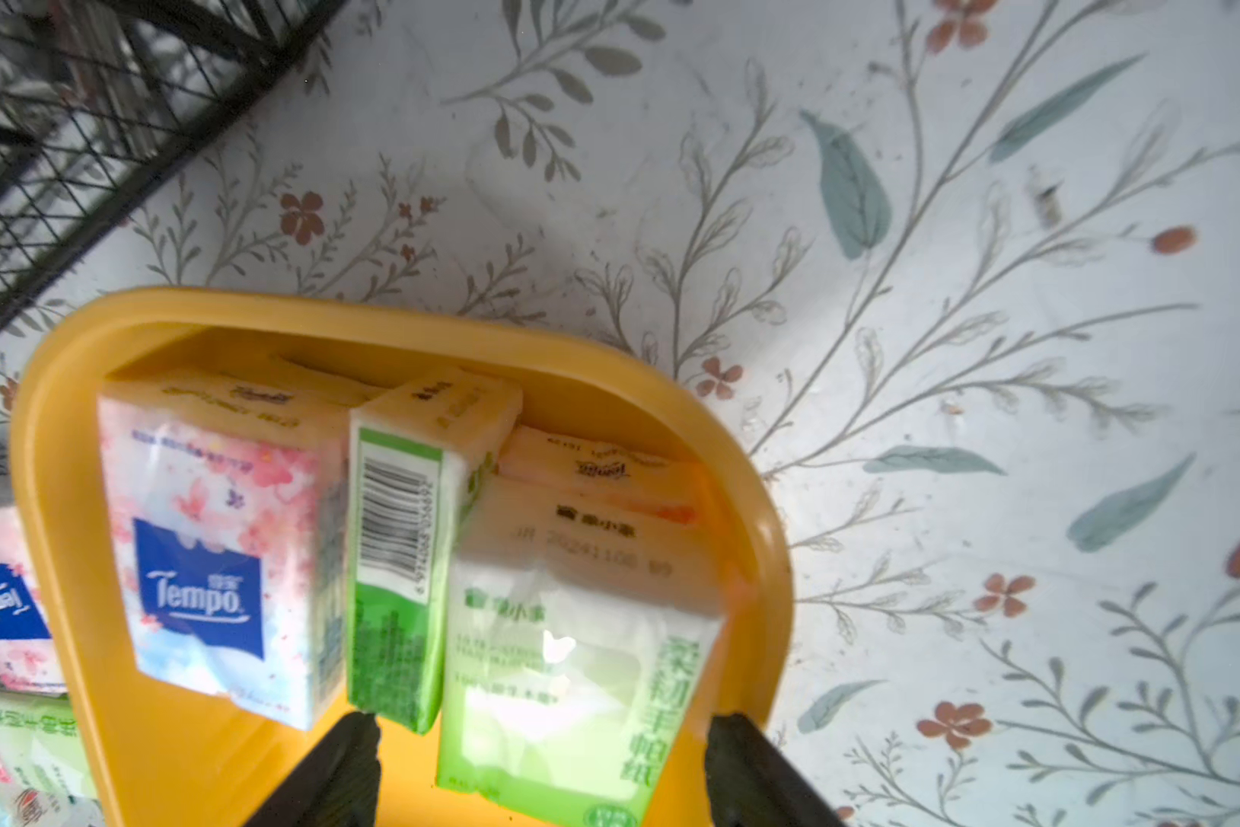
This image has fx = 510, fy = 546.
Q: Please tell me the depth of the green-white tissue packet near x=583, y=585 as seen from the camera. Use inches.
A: about 3.9 in
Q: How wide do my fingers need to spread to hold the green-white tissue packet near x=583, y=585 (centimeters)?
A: about 5.1 cm
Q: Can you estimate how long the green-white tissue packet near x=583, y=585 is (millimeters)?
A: about 73 mm
